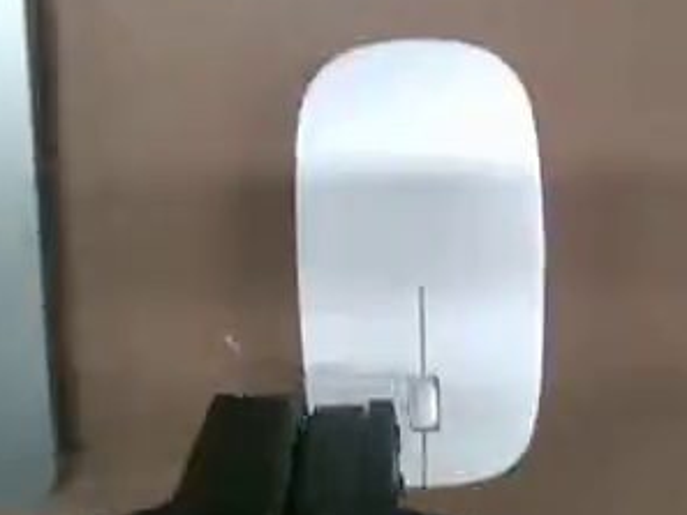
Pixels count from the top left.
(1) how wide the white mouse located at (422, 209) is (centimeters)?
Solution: Looks like 5.9 centimeters.
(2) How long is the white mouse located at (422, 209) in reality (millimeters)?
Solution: Somewhere around 110 millimeters.
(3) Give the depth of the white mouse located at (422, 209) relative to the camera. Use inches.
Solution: About 8.4 inches.
